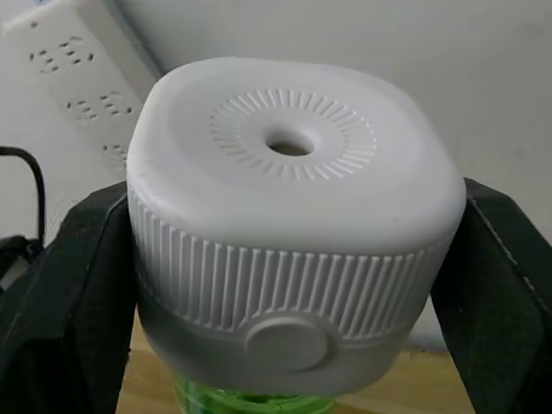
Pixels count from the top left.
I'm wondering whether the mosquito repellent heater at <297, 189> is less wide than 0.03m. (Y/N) N
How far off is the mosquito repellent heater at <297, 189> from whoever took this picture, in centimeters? 7.1cm
